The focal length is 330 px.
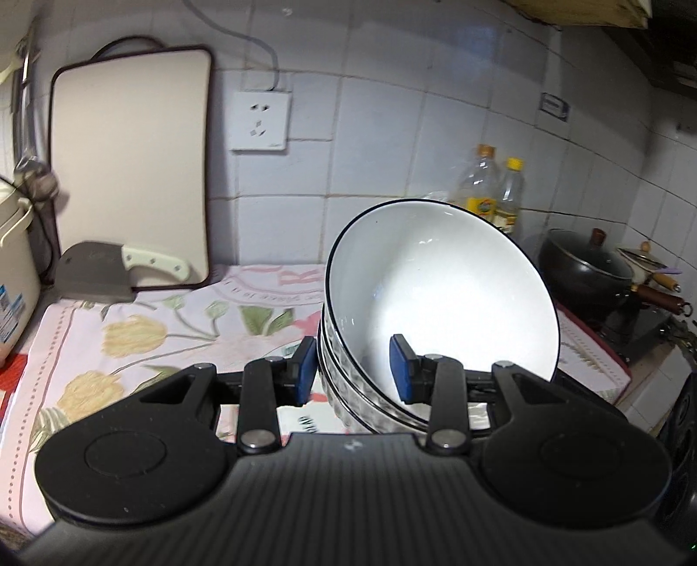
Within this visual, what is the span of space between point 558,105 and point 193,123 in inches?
29.84

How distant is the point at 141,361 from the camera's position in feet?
1.07

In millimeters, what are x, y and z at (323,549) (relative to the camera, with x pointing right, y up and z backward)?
(-4, -40, -34)

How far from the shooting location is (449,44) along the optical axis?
0.45 m

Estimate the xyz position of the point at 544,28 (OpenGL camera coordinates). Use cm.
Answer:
(42.8, 53.2, -47.1)

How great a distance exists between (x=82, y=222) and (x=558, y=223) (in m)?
1.07

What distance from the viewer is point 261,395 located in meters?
0.08

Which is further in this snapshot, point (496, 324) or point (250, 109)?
point (250, 109)

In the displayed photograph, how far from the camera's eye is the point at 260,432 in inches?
2.41

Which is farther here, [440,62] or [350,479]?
[440,62]

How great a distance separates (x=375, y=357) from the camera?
0.16 meters

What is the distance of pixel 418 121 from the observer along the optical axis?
0.52 metres

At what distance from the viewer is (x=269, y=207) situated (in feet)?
1.70

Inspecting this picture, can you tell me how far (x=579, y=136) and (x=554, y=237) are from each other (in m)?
0.31

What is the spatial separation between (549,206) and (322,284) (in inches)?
24.88

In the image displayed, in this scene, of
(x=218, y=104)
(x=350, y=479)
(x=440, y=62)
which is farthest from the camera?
(x=440, y=62)

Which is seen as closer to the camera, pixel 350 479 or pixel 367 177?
pixel 350 479

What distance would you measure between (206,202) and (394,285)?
362 millimetres

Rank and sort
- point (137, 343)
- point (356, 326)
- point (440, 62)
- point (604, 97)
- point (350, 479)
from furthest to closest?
1. point (604, 97)
2. point (440, 62)
3. point (137, 343)
4. point (356, 326)
5. point (350, 479)

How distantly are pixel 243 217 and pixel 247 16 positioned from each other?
0.33 meters

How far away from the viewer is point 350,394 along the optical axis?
125mm

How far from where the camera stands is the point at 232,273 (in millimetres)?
518

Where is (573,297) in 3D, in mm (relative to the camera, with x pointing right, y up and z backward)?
(472, -58, -574)
